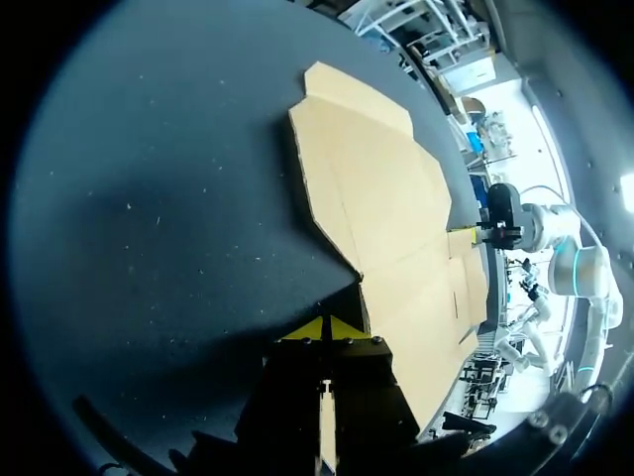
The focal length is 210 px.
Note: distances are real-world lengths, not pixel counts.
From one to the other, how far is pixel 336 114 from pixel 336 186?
72 mm

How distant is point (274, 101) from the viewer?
110 mm

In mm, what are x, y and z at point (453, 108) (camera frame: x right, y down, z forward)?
(779, -840, 894)

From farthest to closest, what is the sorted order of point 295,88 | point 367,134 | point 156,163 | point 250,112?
1. point 367,134
2. point 295,88
3. point 250,112
4. point 156,163

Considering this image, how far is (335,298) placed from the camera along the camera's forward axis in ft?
0.381

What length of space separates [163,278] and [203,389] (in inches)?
1.98

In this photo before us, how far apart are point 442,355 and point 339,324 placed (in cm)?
20.3

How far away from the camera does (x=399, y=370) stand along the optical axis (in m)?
0.148

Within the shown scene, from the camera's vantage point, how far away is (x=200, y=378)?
63 millimetres

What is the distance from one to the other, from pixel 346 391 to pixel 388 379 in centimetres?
1.7

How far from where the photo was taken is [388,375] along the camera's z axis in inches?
2.53

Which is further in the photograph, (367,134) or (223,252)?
(367,134)

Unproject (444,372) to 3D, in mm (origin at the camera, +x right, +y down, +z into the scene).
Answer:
(159, 170, 209)

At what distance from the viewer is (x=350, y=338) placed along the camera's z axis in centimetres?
8.4

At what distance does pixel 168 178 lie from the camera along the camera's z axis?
6.8 centimetres

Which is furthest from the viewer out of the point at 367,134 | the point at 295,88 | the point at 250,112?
the point at 367,134

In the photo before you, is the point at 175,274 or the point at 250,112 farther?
the point at 250,112

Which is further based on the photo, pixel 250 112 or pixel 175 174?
pixel 250 112

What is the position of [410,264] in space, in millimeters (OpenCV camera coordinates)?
(75, 17, 175)

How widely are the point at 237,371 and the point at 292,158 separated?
11.5cm

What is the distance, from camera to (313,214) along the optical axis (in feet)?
0.332

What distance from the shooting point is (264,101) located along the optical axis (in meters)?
0.105

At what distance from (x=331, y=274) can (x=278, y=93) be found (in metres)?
0.126
